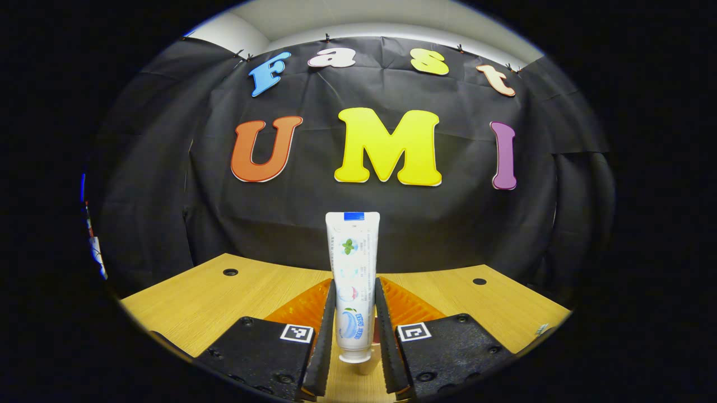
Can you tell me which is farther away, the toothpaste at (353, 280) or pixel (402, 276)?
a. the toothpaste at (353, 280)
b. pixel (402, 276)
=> b
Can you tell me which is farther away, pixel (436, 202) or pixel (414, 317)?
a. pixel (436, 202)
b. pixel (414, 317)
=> a
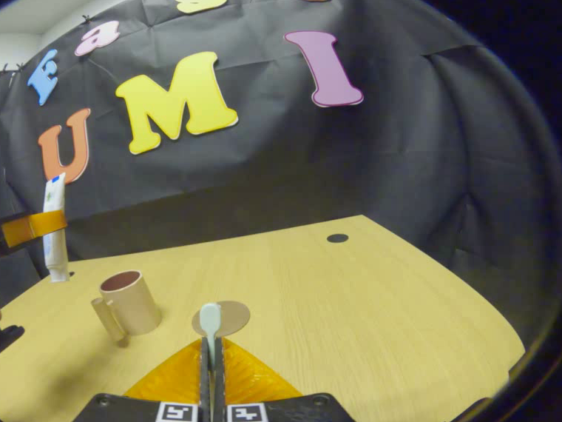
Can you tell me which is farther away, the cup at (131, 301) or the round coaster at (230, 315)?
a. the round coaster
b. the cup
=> a
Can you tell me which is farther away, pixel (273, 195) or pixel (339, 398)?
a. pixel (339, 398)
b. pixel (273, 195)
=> b
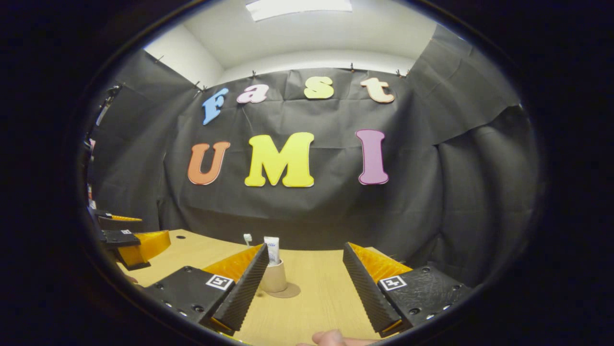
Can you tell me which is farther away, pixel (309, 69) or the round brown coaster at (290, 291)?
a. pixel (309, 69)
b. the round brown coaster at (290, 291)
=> a
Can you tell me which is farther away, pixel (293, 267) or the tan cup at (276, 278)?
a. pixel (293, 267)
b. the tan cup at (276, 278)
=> a
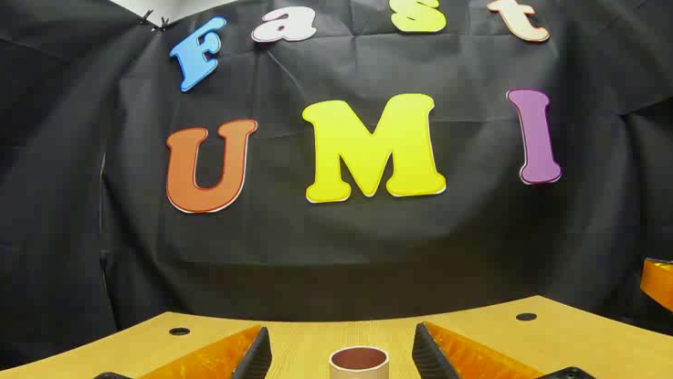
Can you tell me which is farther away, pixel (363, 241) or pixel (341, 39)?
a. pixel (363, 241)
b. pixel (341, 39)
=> b
